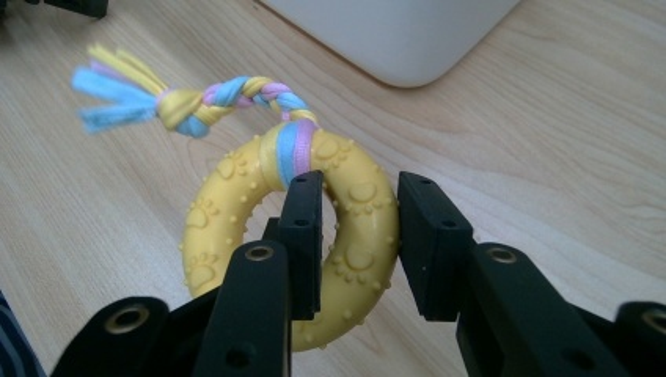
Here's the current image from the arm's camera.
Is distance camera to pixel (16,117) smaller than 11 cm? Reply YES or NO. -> NO
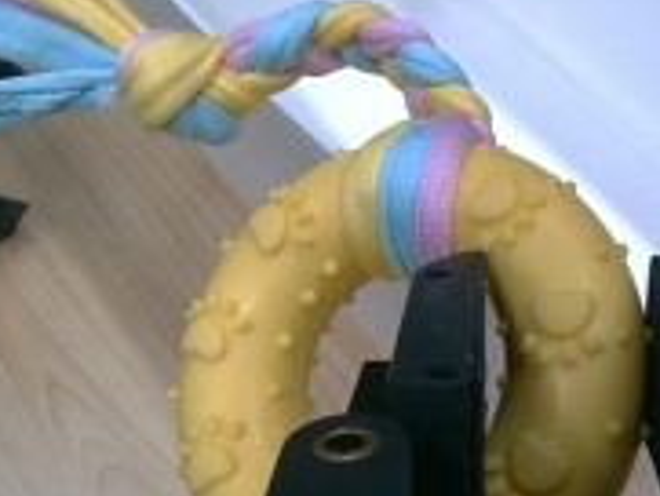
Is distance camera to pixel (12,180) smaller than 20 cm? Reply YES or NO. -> NO
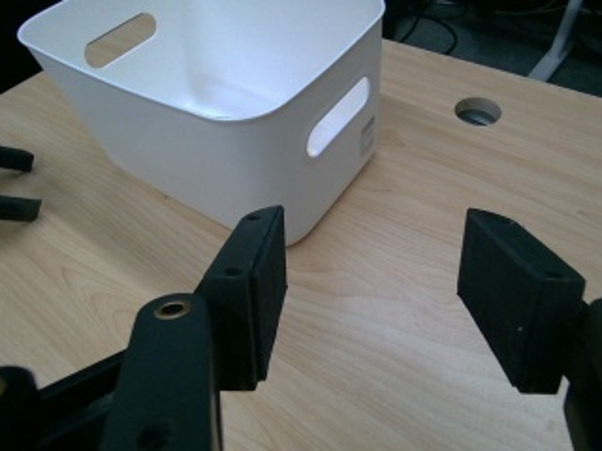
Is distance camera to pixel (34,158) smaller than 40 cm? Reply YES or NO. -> NO
